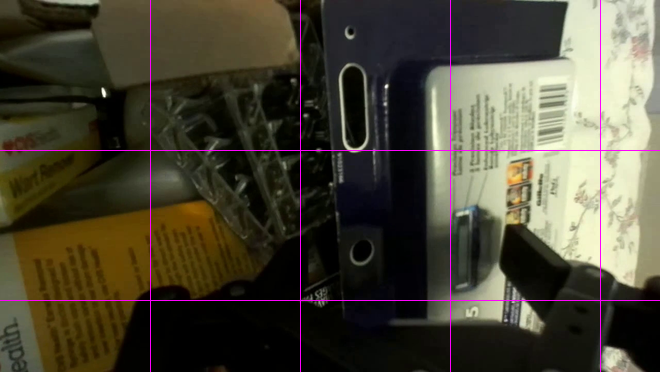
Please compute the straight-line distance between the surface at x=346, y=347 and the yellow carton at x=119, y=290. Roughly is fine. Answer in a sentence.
The straight-line distance between the surface at x=346, y=347 and the yellow carton at x=119, y=290 is 0.08 m.
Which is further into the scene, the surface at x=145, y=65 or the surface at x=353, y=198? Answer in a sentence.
In this photo, of the surface at x=145, y=65 and the surface at x=353, y=198, the more distant one is the surface at x=353, y=198.
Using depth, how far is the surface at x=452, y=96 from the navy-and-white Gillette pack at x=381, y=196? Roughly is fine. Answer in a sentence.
The actual distance between the surface at x=452, y=96 and the navy-and-white Gillette pack at x=381, y=196 is close to 0.04 m.
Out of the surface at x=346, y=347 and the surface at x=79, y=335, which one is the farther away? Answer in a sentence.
Comparing the surface at x=79, y=335 and the surface at x=346, y=347, the more distant object is the surface at x=79, y=335.
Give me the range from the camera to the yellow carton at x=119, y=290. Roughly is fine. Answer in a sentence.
The depth of the yellow carton at x=119, y=290 is 0.12 m.
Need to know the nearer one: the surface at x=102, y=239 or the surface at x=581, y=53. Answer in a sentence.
Out of the surface at x=102, y=239 and the surface at x=581, y=53, closest to the camera is the surface at x=102, y=239.
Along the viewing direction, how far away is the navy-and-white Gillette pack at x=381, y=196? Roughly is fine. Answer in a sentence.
The navy-and-white Gillette pack at x=381, y=196 is at a depth of 0.14 m.
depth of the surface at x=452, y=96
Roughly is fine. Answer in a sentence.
The surface at x=452, y=96 sits 0.13 m from the camera.
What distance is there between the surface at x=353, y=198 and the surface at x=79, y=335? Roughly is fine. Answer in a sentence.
The straight-line distance between the surface at x=353, y=198 and the surface at x=79, y=335 is 0.10 m.
